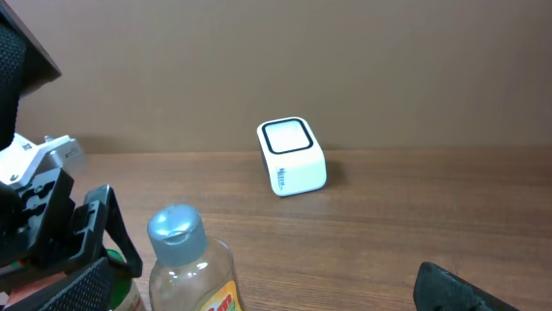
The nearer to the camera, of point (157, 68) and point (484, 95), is point (484, 95).
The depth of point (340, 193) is 48.9 centimetres.
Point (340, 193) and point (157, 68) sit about 45.4 centimetres from each other.
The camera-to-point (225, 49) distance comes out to 59.9 centimetres.
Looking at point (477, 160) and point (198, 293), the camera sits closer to point (198, 293).
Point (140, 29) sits 61.9 centimetres from the camera.
